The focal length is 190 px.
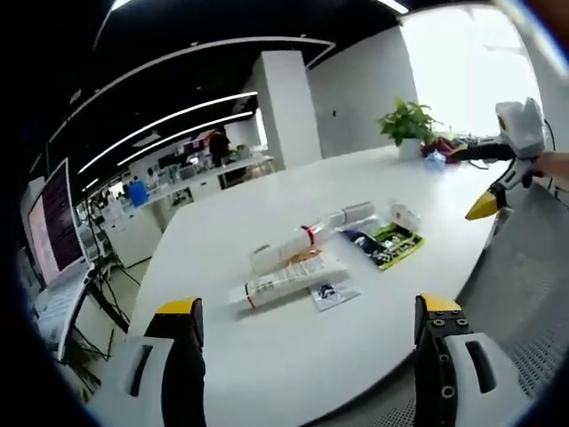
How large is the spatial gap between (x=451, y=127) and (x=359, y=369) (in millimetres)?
1882

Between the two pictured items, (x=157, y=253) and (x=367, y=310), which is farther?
(x=157, y=253)

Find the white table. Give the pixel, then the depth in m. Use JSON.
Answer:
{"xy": [267, 213], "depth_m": 0.584}

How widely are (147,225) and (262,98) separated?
2.58m

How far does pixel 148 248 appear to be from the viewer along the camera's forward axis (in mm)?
1932

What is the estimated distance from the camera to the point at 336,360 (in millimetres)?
164

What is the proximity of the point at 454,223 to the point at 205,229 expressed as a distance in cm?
71.6

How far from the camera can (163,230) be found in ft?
7.48

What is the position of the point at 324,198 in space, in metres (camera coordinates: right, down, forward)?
(0.069, -0.066, 0.602)

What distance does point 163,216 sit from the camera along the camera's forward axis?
7.974 feet

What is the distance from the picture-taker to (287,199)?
668 millimetres

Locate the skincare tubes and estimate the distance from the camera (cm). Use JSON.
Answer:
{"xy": [286, 281], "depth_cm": 26.5}

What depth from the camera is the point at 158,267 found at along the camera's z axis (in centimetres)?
40.7

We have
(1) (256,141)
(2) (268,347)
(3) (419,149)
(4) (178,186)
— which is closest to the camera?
(2) (268,347)

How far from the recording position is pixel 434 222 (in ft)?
1.15

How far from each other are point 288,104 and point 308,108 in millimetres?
353

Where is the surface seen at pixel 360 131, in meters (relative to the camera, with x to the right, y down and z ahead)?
(0.913, -1.415, 2.699)

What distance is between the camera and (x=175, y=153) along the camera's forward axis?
3916mm

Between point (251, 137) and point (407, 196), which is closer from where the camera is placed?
point (407, 196)
